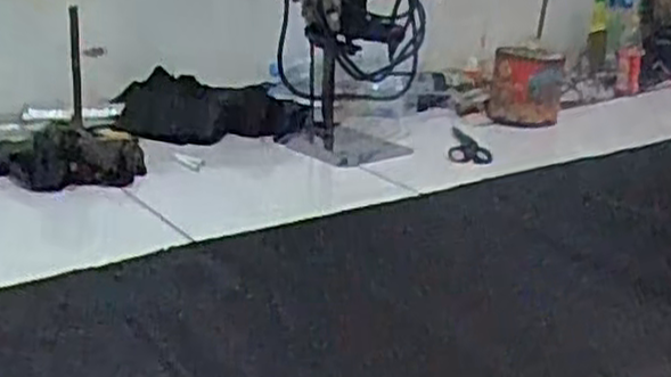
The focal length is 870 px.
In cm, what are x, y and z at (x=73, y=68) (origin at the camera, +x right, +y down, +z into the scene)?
(-49.6, -22.7, 166.8)

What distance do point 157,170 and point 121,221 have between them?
0.729 feet

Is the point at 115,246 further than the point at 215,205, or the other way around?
the point at 215,205

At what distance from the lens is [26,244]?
128.4 centimetres

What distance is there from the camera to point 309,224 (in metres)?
1.22

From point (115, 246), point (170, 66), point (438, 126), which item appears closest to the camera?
point (115, 246)

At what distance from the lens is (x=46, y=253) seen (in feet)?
4.22

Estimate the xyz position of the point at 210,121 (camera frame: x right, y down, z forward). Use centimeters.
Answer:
(-25.2, -13.6, 177.2)

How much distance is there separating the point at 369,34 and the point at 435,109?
396 millimetres

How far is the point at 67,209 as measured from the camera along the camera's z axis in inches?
52.04

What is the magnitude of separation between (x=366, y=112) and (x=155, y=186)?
0.45 meters

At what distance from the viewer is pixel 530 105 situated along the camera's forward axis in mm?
1783

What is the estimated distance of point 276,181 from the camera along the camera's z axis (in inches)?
60.30

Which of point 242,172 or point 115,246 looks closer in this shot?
point 115,246

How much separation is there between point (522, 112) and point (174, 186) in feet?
2.38

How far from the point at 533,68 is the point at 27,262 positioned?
1.06m

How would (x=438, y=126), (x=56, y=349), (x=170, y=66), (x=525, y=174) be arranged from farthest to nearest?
(x=170, y=66) → (x=438, y=126) → (x=525, y=174) → (x=56, y=349)

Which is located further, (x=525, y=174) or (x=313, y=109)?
(x=313, y=109)

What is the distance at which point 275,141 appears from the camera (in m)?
1.60

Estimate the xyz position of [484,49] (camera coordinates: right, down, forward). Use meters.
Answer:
(0.408, -0.380, 2.359)

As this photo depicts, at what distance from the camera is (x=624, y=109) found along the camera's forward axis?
2057mm

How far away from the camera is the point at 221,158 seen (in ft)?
5.01

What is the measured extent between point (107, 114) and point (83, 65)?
14.3 cm
